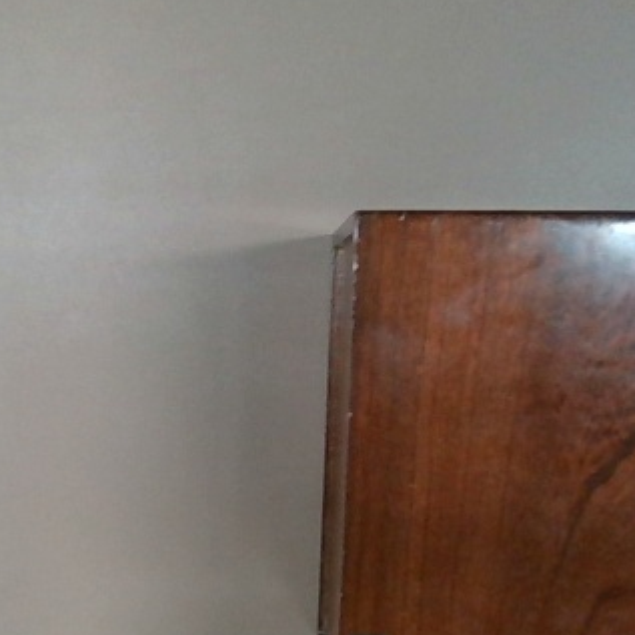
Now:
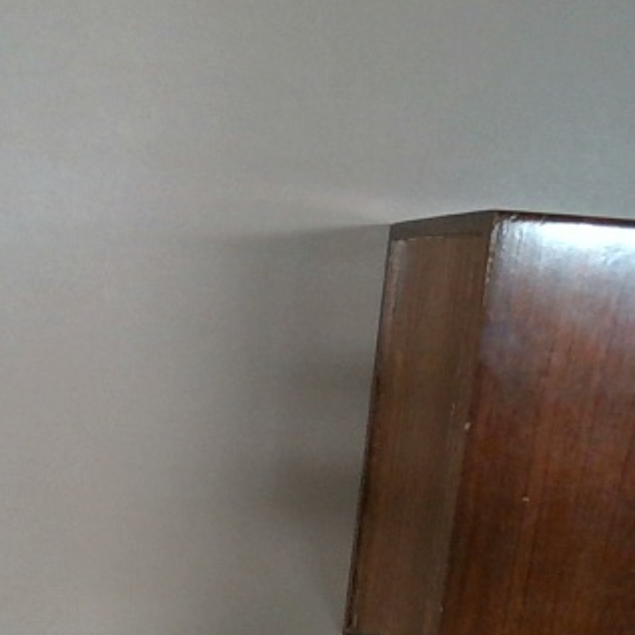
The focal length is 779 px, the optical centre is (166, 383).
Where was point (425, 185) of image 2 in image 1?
[364, 194]
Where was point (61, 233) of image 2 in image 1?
[29, 263]
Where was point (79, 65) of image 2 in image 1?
[36, 110]
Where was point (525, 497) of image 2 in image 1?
[413, 483]
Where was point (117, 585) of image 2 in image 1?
[99, 590]
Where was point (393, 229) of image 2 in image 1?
[333, 239]
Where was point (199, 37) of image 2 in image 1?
[141, 75]
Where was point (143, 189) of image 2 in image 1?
[99, 218]
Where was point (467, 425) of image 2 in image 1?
[349, 415]
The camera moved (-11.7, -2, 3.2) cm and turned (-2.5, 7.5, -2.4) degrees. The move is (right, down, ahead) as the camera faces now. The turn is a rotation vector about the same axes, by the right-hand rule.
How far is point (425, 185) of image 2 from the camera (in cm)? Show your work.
In image 1: (364, 194)
Lens distortion: small
Corrected for the turn = (364, 194) rotated by (2.5, -7.5, 2.4) degrees = (268, 169)
Shift in x = 268 - 425 = -157 px
Pixels from centre = 268 - 166 = 102 px
Depth = (focal length * move right - pixels from centre * move ahead) / shift = (779 * (-11.7) - 102 * 3.2) / (-157) = (-9114.3 - 326.4) / (-157) = -9440.7 / (-157) = 60.1 cm
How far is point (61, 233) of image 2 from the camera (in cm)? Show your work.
In image 1: (29, 263)
Lens distortion: small
Corrected for the turn = (29, 263) rotated by (2.5, -7.5, 2.4) degrees = (-75, 215)
Shift in x = -75 - 61 = -136 px
Pixels from centre = -75 - 166 = -241 px
Depth = (focal length * move right - pixels from centre * move ahead) / shift = (779 * (-11.7) - (-241) * 3.2) / (-136) = (-9114.3 - (-771.2)) / (-136) = -8343.1 / (-136) = 61.3 cm
